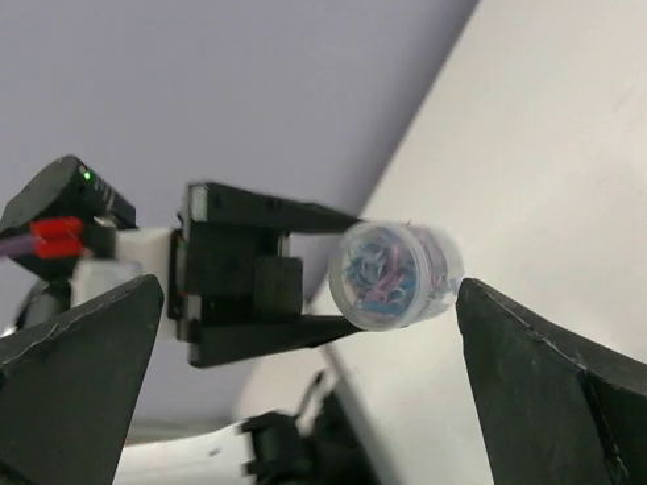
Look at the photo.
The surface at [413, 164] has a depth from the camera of 69 centimetres.
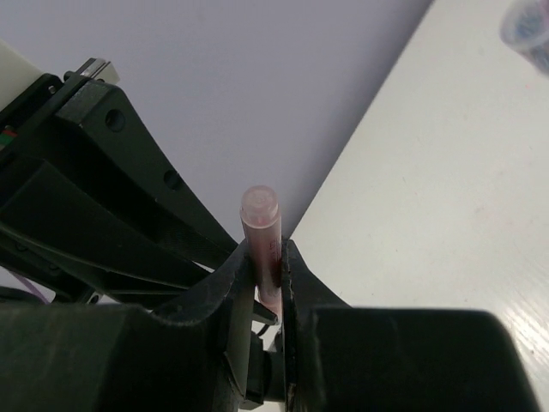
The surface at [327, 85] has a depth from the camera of 57 centimetres.
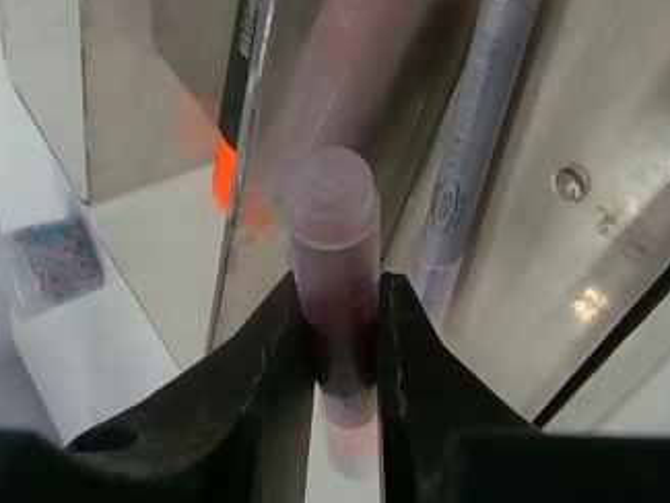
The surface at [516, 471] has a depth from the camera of 3 centimetres.
